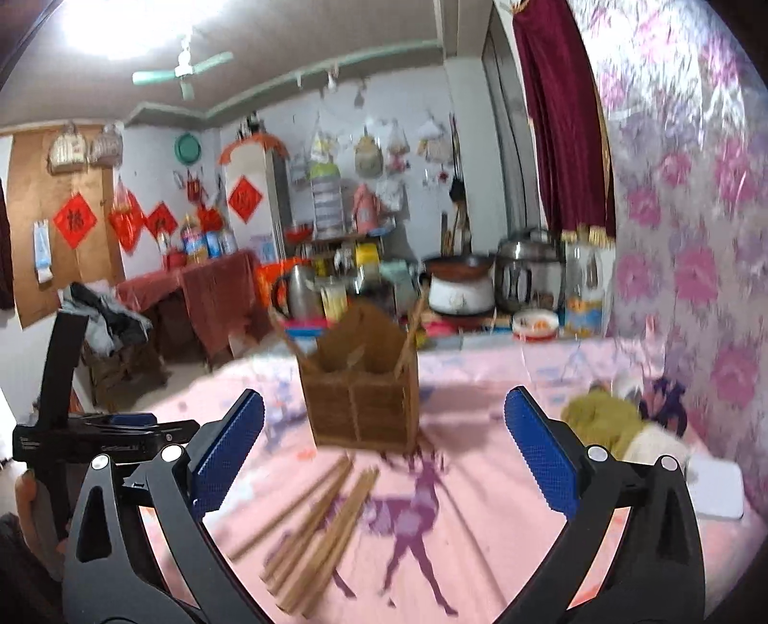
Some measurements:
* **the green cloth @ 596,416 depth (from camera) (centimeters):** 27.3
